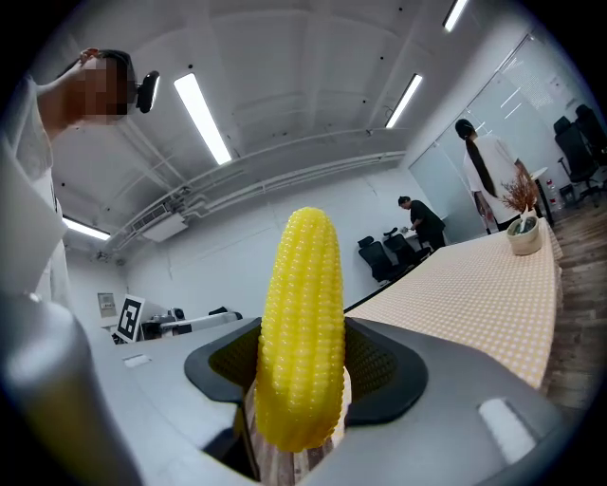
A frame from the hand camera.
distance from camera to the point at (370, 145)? 3.22 m
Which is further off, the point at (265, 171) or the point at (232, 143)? The point at (265, 171)
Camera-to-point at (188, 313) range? 2.26 m
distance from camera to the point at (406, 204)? 2.22 m
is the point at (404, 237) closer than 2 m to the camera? No
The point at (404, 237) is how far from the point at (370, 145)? 2.61 m
